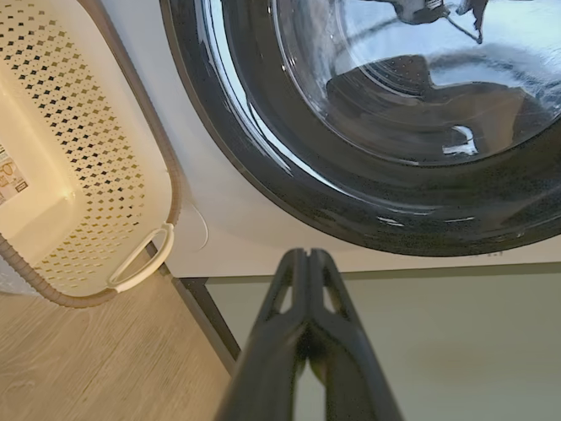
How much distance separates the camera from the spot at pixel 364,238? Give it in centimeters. 43.9
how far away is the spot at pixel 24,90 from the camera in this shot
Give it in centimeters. 48.2
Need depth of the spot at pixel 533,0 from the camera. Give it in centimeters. 30.9
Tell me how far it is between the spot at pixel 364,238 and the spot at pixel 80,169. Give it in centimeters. 35.9
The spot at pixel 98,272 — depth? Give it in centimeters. 43.8
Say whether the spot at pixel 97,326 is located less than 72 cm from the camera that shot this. Yes
